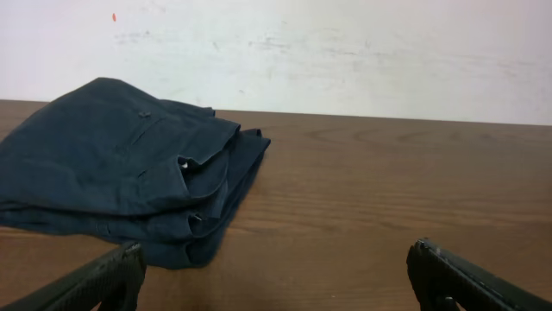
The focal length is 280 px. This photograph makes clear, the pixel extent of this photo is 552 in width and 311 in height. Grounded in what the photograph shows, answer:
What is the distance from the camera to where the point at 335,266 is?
300 millimetres

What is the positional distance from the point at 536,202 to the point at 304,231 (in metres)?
0.393

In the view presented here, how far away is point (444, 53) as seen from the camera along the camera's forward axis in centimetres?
61.2

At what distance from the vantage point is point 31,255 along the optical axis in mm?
273

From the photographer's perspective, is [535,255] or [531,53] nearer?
[535,255]

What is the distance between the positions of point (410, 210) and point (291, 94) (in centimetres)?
34.5

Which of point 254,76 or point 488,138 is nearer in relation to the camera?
point 254,76

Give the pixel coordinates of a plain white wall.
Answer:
(346, 52)

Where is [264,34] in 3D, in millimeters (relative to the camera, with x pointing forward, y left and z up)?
(546, 27, 236)

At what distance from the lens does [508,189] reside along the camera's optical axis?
0.463m

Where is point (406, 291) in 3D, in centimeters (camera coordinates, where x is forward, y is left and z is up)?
(28.2, -13.1, -13.8)

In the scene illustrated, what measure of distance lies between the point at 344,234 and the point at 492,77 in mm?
605

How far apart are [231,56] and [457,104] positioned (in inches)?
21.84

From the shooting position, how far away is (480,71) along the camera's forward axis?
0.647 m

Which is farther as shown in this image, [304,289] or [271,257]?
[271,257]

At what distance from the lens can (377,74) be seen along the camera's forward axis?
61.8cm

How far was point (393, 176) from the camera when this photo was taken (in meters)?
0.461

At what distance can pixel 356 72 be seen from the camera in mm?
610
